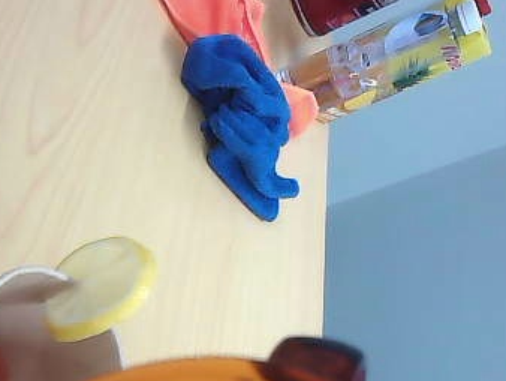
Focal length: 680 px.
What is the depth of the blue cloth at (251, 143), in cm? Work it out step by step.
Real size ~ 17.3 cm
Endpoints: (217, 35), (275, 217)
Size in the image = sqrt((275 - 217)**2 + (217 - 35)**2) = 191 px
Depth = focal length * real size / size in the image = 680 * 17.3 / 191 = 61.6 cm
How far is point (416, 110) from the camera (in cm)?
224.0
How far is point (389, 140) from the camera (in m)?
2.352
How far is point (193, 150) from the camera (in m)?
0.592
